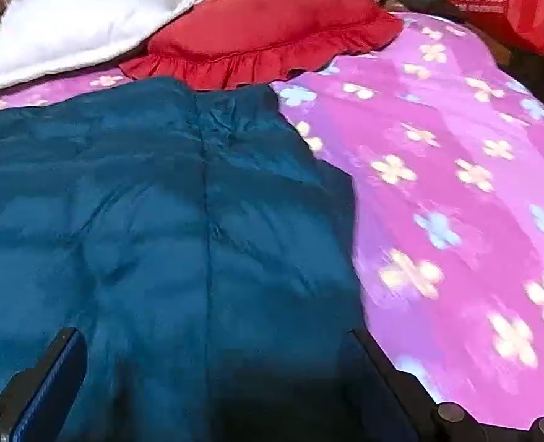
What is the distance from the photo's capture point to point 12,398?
6.4cm

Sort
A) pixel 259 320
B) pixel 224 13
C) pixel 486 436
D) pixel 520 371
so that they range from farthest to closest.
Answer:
pixel 224 13 → pixel 520 371 → pixel 259 320 → pixel 486 436

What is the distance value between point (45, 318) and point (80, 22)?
0.514 meters

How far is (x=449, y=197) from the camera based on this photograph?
290mm

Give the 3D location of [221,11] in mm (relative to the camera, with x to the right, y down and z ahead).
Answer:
(-55, -273, 440)

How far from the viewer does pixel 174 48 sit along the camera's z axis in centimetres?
42.6

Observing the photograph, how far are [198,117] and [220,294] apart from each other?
0.133 meters

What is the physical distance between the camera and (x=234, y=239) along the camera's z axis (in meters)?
0.157

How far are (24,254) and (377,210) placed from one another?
232 millimetres

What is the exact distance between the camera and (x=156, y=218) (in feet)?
0.520

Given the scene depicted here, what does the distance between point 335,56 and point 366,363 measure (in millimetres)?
454

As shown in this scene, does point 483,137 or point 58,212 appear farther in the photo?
point 483,137

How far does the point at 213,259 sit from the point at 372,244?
13.9cm

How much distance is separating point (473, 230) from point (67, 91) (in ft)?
1.624

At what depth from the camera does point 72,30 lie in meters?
0.457

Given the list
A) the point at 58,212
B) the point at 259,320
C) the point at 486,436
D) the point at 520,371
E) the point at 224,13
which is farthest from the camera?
the point at 224,13

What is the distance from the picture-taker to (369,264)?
241 millimetres

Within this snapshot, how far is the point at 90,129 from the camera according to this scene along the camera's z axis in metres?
0.213

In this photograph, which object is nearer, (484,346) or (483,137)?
(484,346)

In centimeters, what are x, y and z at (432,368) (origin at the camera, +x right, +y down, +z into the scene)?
(9.3, 8.0, 19.0)

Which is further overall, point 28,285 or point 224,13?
point 224,13

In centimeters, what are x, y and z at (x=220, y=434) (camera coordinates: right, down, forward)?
(-1.5, 7.0, 11.0)

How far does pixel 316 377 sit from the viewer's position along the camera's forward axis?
123 mm
